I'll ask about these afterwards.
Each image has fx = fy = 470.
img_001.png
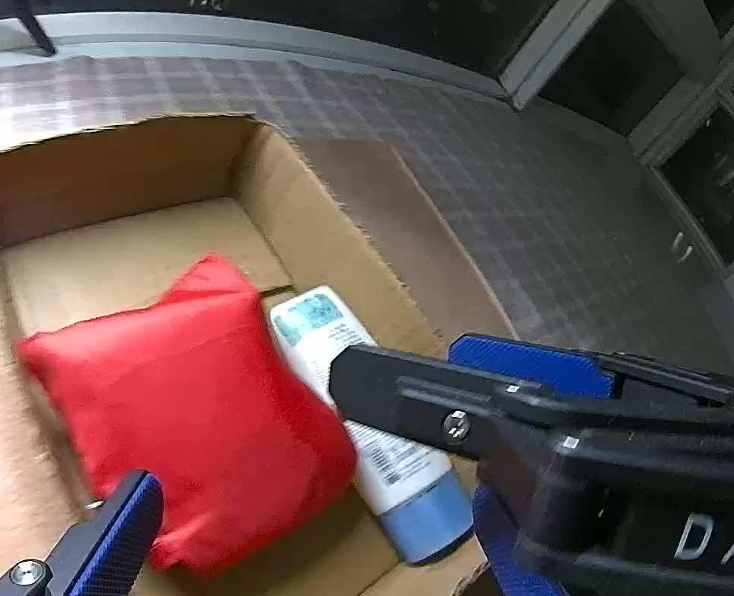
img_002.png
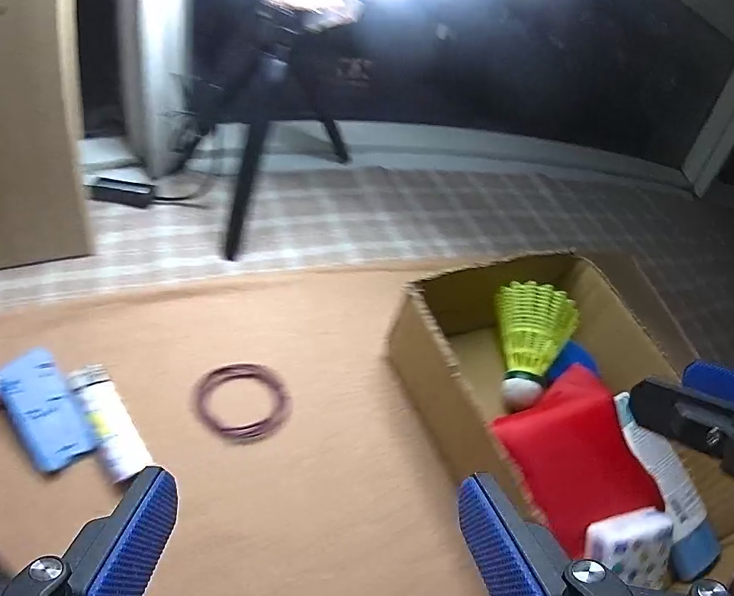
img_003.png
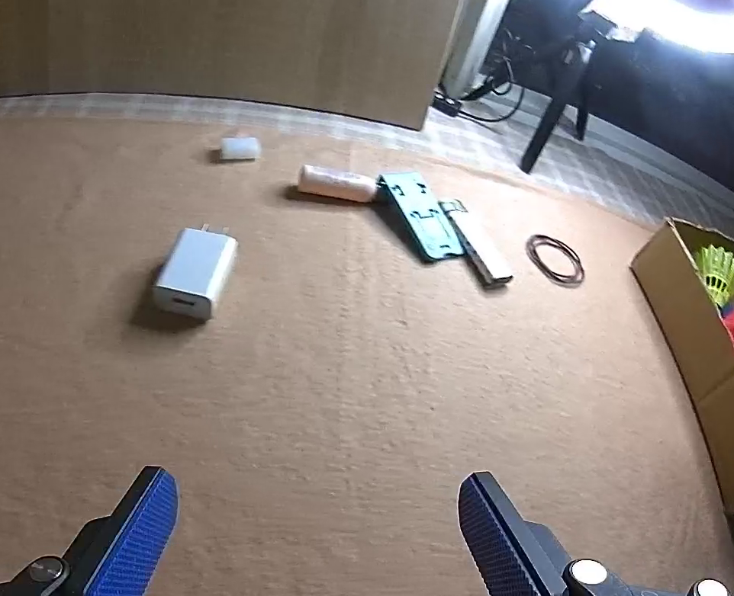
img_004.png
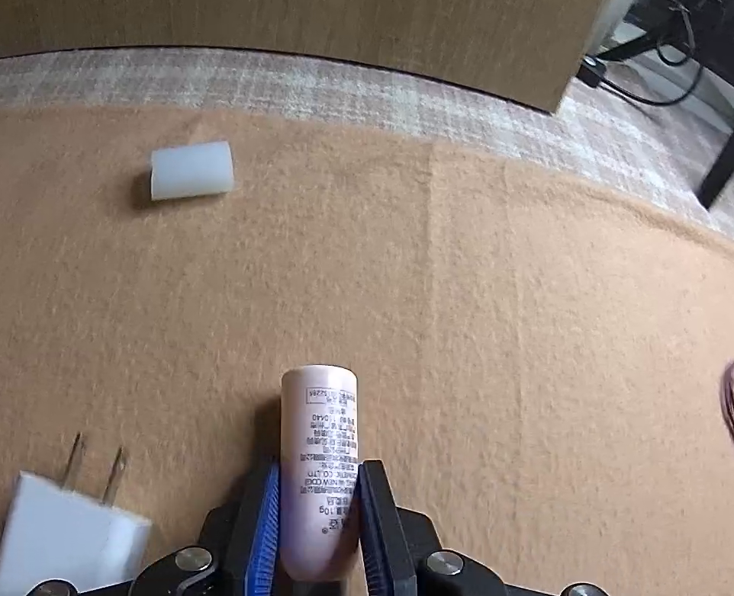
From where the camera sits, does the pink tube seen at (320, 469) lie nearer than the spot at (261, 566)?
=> no
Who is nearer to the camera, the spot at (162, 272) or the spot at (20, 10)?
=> the spot at (162, 272)
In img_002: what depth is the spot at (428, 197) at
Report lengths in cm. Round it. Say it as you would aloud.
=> forty-seven centimetres
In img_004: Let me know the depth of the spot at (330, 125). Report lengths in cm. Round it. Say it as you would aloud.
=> nineteen centimetres
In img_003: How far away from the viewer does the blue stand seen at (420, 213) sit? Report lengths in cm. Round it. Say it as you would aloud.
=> thirty-four centimetres
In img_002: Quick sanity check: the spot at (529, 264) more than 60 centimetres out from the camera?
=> no
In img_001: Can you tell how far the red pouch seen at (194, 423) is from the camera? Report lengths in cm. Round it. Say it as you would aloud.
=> sixteen centimetres
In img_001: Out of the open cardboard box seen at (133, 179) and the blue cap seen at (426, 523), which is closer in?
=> the blue cap
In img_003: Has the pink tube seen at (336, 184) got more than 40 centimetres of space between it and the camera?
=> no
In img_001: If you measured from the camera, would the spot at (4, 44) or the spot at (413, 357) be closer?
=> the spot at (413, 357)
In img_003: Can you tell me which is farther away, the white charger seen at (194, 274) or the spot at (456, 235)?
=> the spot at (456, 235)
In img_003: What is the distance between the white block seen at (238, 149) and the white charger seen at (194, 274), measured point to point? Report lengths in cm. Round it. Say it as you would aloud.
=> fourteen centimetres
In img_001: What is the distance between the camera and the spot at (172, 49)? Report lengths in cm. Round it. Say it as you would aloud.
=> thirty-nine centimetres
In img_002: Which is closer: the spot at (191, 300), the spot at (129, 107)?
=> the spot at (191, 300)
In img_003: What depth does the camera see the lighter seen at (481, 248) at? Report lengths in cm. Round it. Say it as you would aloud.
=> thirty-four centimetres
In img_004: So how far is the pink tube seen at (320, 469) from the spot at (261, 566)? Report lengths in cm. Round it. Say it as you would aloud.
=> three centimetres
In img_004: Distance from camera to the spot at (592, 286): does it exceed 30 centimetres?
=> no
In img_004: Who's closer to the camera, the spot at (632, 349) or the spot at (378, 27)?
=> the spot at (632, 349)
